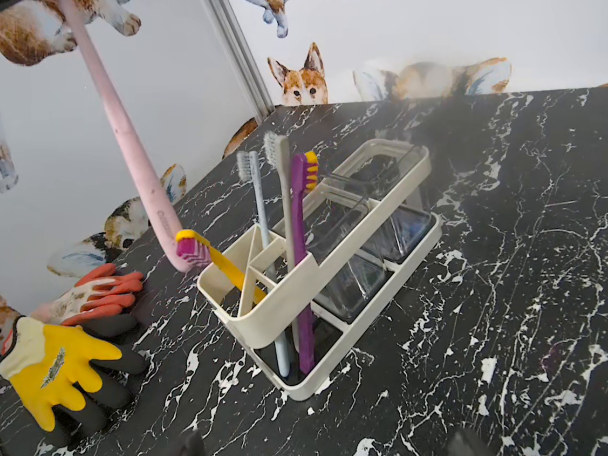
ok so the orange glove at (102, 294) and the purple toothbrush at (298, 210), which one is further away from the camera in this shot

the orange glove

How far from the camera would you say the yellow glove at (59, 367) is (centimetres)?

43.8 cm

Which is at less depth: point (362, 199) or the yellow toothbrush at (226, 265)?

the yellow toothbrush at (226, 265)

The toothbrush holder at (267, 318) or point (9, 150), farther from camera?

point (9, 150)

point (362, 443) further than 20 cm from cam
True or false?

true

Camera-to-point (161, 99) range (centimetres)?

71.8 cm

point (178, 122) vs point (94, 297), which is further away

point (178, 122)

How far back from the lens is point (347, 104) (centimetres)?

72.2 cm

